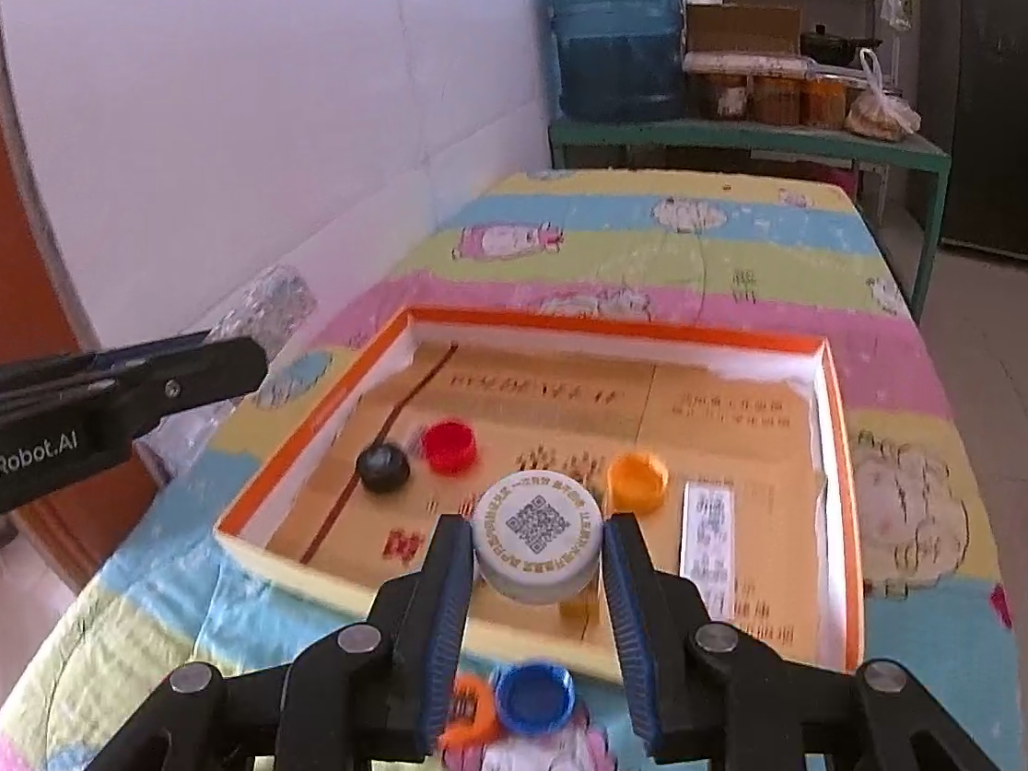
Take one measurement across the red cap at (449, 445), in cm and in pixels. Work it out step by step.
True size ≈ 3.4 cm
Endpoints: (449, 419), (449, 478)
Apparent size = 478 − 419 = 59 px
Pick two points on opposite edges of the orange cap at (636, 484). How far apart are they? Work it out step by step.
True size ≈ 3.2 cm
Endpoints: (606, 484), (668, 484)
Apparent size = 668 − 606 = 62 px
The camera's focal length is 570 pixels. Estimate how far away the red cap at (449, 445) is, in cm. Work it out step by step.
Depth = focal length × true size / apparent size = 570 × 3.4 / 59 = 32.8 cm
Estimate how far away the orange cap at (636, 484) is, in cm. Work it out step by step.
Depth = focal length × true size / apparent size = 570 × 3.2 / 62 = 29.4 cm
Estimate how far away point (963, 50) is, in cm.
122.6
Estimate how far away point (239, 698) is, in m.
0.07
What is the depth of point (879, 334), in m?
0.39
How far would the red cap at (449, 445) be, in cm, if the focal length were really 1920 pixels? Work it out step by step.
Depth = focal length × true size / apparent size = 1920 × 3.4 / 59 = 110.6 cm
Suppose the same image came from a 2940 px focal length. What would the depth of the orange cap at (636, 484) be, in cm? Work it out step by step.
Depth = focal length × true size / apparent size = 2940 × 3.2 / 62 = 151.7 cm
